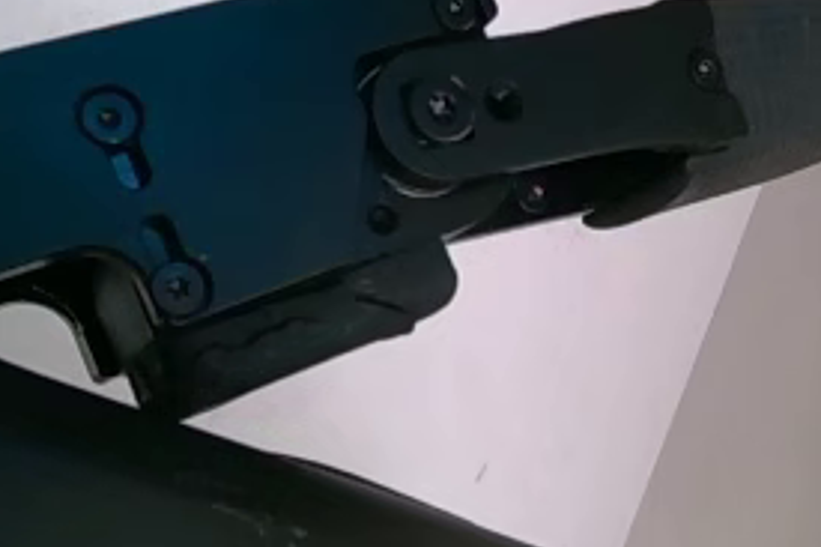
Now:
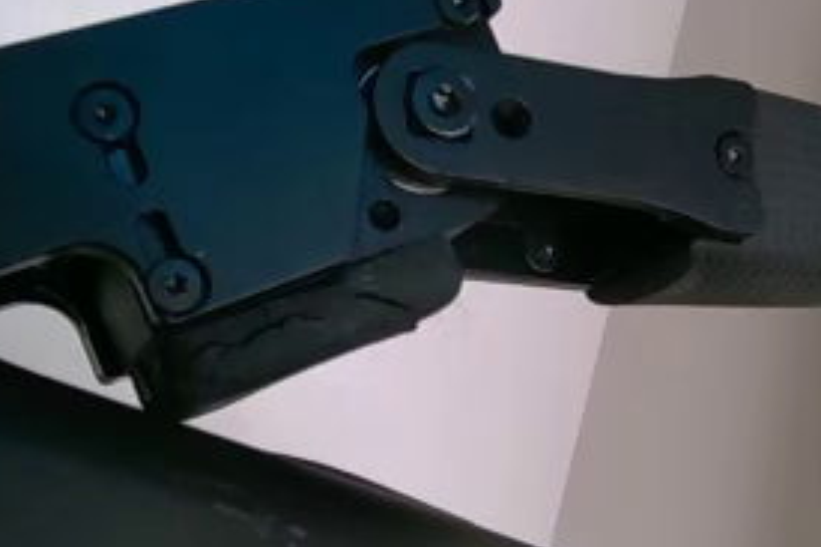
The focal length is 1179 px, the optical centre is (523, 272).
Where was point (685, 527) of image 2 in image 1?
[787, 498]
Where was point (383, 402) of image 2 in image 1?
[484, 309]
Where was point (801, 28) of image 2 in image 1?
out of view
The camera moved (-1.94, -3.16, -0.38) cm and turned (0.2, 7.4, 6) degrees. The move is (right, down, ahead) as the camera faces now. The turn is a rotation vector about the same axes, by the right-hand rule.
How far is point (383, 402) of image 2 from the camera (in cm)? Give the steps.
In image 1: (484, 309)
Lens distortion: small
With the camera's turn undone = (484, 309) rotated by (-0.2, -7.4, -6) degrees = (335, 326)
Shift in y = 326 - 402 = -76 px
Pixels from centre = 326 - 272 = 54 px
Depth = (focal length * move down - pixels from centre * move ahead) / shift = (1179 * (-3.16) - 54 * (-0.38)) / (-76) = (-3725.64 - (-20.52)) / (-76) = -3705.12 / (-76) = 48.8 cm
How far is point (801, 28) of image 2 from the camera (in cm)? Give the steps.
In image 1: out of view, so can't triangulate
Depth by eye ≈ 85.0 cm
